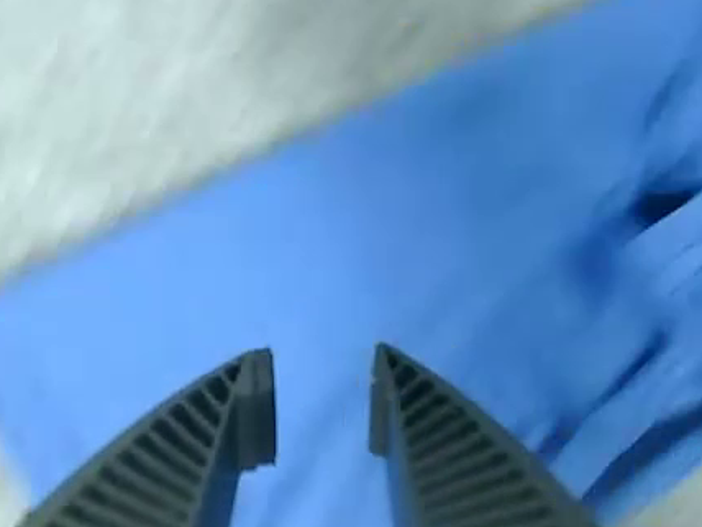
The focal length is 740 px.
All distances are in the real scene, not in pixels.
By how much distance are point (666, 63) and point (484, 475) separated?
155 millimetres

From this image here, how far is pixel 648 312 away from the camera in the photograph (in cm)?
21.4

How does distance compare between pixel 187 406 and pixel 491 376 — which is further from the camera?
pixel 491 376

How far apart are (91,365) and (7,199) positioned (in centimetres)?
5.7

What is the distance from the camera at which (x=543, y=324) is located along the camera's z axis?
220mm

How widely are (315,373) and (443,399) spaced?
0.11 meters

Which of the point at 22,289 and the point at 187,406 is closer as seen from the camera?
the point at 187,406

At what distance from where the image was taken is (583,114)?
0.21m

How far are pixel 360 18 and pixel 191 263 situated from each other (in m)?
0.09

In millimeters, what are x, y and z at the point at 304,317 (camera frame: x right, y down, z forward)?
(-14, 16, 222)

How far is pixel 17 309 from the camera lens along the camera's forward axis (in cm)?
22.5

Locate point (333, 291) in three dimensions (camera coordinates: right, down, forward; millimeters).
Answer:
(-5, 8, 221)

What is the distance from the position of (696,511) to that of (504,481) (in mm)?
159

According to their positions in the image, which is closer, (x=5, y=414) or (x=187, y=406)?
(x=187, y=406)

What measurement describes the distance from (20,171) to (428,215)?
12.4 centimetres

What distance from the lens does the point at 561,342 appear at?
0.723 feet

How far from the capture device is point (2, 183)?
0.22 m

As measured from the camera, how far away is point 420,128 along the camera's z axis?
0.700 ft

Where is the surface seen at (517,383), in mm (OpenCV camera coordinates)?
(49, 35, 222)

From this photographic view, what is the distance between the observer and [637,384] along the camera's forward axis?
0.21m

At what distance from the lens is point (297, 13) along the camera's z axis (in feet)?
0.69
